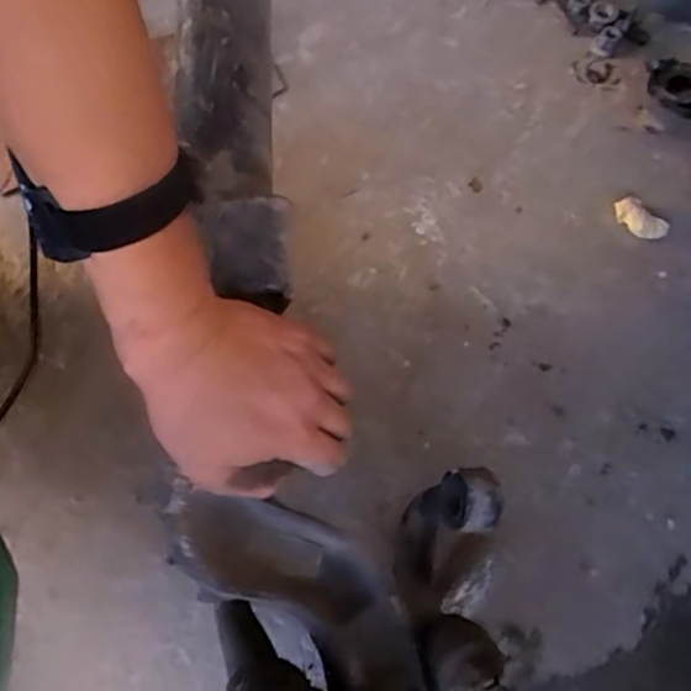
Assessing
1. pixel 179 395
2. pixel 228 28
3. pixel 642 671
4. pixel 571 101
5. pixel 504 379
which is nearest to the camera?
pixel 179 395

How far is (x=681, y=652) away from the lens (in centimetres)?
52.2

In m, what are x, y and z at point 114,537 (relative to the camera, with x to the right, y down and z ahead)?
(-0.184, 0.152, 0.548)

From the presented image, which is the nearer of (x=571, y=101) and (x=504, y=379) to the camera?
(x=504, y=379)

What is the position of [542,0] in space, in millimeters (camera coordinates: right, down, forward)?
(218, -382, 765)

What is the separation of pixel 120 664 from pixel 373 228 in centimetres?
42.3

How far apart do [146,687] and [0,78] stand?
17.09 inches

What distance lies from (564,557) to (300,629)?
0.215m

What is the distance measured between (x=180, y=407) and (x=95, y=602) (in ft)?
0.853

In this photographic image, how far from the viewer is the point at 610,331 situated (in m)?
0.627

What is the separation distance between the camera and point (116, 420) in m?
0.574

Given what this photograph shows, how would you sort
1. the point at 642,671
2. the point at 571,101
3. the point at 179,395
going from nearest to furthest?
the point at 179,395 < the point at 642,671 < the point at 571,101

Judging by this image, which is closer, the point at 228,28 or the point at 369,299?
the point at 228,28

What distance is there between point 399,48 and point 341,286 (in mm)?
276

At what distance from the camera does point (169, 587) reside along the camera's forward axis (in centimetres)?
53.4

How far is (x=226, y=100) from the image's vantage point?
45.3cm

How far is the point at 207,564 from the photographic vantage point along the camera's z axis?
0.395m

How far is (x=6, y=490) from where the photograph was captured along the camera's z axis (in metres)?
0.566

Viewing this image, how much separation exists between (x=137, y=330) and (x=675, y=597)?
1.508 feet

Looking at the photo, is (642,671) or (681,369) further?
(681,369)

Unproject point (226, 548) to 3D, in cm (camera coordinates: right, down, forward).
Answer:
(-7.0, 11.9, 40.3)

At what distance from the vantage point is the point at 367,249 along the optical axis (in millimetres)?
650

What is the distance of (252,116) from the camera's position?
45.9 cm
